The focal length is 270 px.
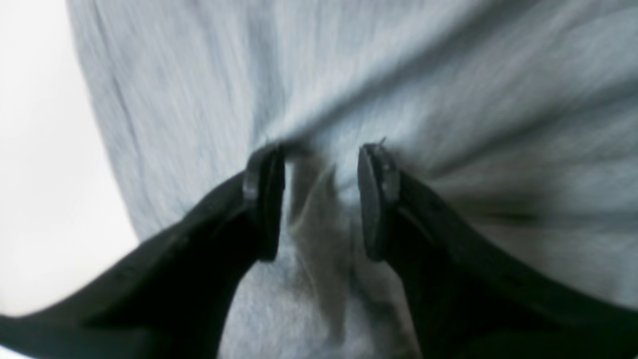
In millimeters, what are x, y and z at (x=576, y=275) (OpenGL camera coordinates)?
(106, -39, -112)

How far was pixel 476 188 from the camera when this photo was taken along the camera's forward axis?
0.115m

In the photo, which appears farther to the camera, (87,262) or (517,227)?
(87,262)

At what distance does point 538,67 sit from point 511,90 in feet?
0.041

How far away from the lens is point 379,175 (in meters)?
0.084

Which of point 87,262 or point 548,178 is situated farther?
point 87,262

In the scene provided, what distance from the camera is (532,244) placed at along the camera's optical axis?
114mm

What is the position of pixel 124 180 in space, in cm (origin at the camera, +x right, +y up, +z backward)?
(-12.8, 0.1, -17.2)

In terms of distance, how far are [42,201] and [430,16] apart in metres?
0.280

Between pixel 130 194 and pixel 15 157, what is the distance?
0.114 metres

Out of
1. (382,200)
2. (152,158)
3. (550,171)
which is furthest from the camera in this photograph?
(152,158)

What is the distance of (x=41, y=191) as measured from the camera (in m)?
0.196

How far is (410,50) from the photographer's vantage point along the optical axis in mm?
114

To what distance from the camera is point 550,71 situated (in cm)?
10.5

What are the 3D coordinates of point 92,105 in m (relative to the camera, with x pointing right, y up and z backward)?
(-0.148, 0.049, -0.171)

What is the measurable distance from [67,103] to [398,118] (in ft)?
0.699

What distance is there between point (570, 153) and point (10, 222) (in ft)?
1.203

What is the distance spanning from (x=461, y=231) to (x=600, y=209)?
3.45 inches

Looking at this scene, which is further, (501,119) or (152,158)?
(152,158)

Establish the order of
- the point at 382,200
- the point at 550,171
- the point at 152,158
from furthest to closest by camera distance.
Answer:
the point at 152,158
the point at 550,171
the point at 382,200

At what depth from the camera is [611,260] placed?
0.109 m

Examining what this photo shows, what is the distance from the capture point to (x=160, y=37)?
0.494ft

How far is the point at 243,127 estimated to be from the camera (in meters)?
0.142
